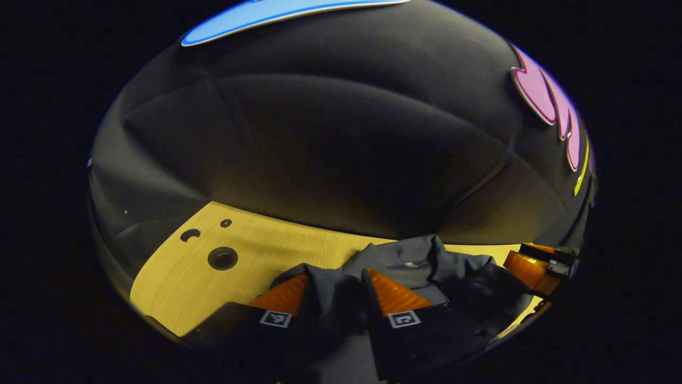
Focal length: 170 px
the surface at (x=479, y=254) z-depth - 27.5 centimeters.
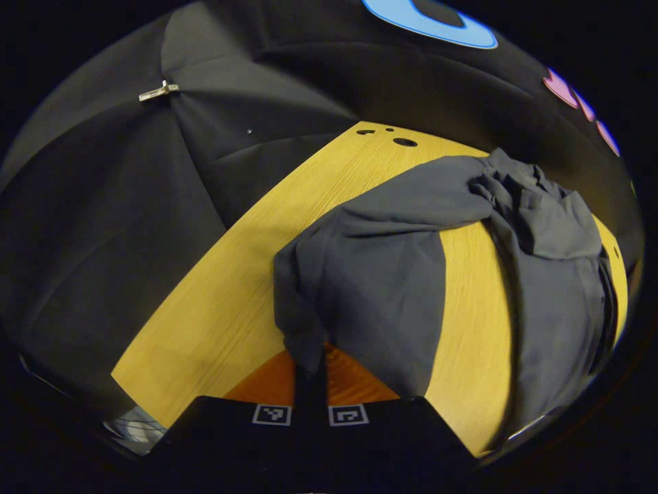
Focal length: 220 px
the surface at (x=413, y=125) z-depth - 47.9 centimeters.
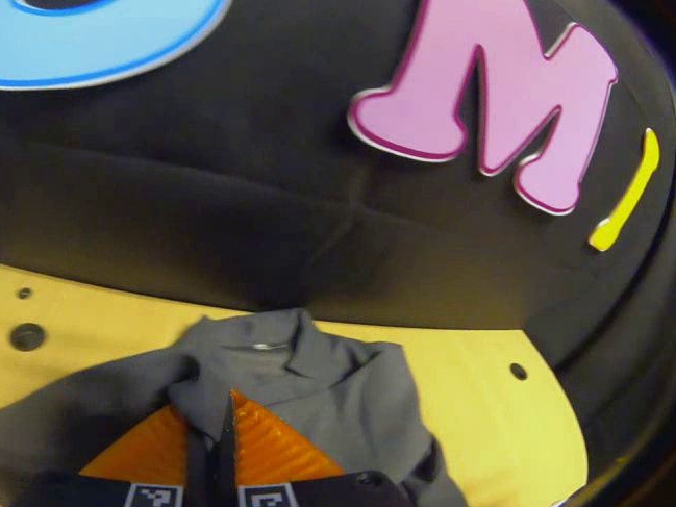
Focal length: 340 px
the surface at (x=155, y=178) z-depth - 25.4 centimeters.
